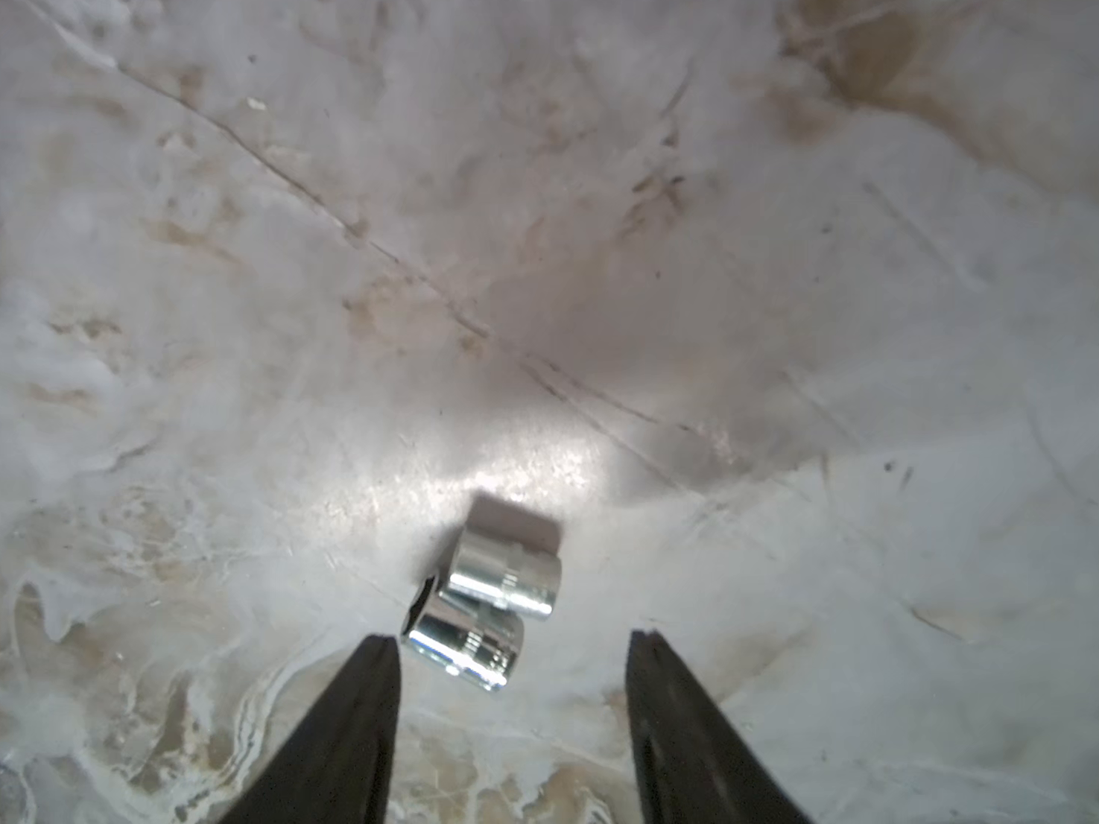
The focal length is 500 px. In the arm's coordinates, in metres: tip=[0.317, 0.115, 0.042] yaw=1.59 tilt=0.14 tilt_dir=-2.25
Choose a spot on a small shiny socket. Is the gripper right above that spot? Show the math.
Small shiny socket: pixel (469, 635)
Where the gripper would land: (528, 586)
Error right in the picture ≈ -0.013 m
Error up in the picture ≈ -0.012 m
Picture right, in the arm's axes = (cos(yaw), sin(yaw)) = (cos(1.59), sin(1.59)) = (-0.019, 1.000)
Picture up, in the arm's axes = (-sin(yaw), cos(yaw)) = (-1.000, -0.019)
Move = error right × picture right + error up × picture up = -0.013 × (-0.019, 1.000) + (-0.012) × (-1.000, -0.019) = (0.012, -0.013) m
New position = tip + move = (0.317, 0.115) + (0.012, -0.013) = (0.329, 0.102) m
Length of the move = √(0.012² + (-0.013)²) = 0.018 m
Lined up (within 0.02 m)? 0.018 < 0.02, so yes
